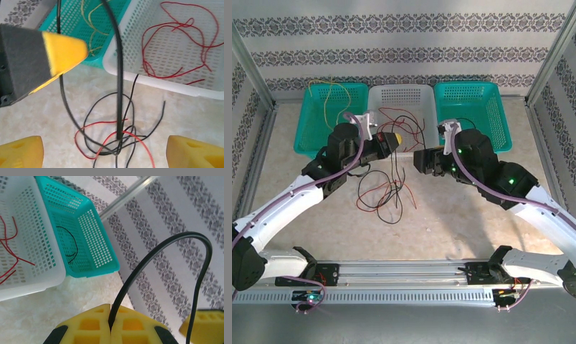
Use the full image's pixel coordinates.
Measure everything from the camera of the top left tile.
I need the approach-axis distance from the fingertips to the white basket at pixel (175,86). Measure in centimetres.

21 cm

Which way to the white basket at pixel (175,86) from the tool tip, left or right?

right

